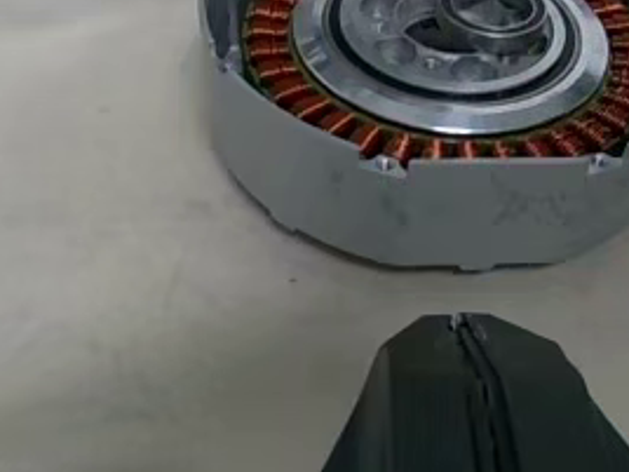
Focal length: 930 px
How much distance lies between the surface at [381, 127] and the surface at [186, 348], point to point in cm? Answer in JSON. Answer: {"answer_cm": 4.9}
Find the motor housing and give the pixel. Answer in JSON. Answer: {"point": [449, 76]}
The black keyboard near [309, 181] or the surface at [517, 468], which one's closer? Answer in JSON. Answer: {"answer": null}
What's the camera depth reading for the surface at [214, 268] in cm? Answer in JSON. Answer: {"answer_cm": 16.2}
